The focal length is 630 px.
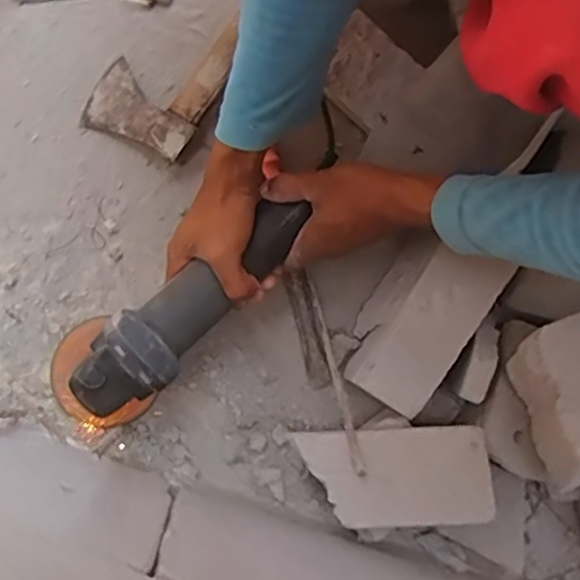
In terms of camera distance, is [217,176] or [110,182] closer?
[217,176]

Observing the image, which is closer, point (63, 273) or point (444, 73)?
point (444, 73)

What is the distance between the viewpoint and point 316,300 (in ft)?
2.00

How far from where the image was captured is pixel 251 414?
24.02 inches

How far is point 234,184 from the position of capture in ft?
1.66

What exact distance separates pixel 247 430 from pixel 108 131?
1.059ft

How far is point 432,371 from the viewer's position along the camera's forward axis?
0.56 metres

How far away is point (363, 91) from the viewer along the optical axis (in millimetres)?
575

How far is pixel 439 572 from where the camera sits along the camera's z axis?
57.6 cm

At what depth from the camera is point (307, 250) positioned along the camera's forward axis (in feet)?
1.77

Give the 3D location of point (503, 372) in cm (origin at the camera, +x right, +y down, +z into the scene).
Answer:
(18.0, 6.6, 57.2)

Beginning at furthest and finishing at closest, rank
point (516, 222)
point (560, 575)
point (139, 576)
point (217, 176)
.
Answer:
point (560, 575) → point (217, 176) → point (516, 222) → point (139, 576)

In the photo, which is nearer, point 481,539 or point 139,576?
point 139,576

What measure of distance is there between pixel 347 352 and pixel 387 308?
6.2cm

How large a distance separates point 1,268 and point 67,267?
6.4 cm

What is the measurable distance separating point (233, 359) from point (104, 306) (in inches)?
5.29

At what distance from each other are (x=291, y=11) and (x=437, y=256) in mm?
252

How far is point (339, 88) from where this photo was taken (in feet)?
1.90

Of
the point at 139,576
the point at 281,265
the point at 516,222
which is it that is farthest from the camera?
the point at 281,265

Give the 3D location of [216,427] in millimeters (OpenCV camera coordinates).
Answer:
(-70, 124, 608)

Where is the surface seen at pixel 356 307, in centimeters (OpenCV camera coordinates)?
(6.3, 1.3, 63.1)

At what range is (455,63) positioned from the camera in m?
0.51

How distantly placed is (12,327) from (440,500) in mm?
404
